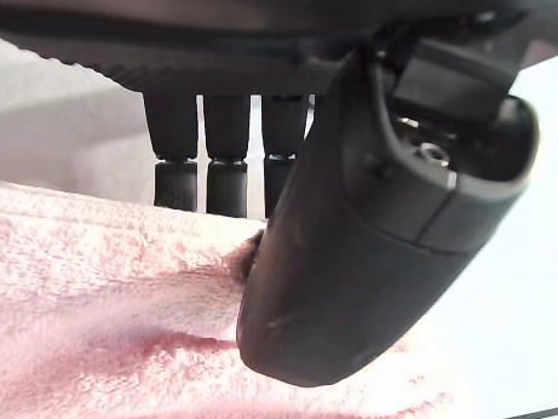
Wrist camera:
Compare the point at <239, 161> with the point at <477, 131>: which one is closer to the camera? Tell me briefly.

Should be the point at <477, 131>.

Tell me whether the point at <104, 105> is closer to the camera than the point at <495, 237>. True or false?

true

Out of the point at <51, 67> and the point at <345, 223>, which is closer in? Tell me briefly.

Closer: the point at <345, 223>

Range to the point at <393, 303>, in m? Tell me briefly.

0.06 m, roughly.

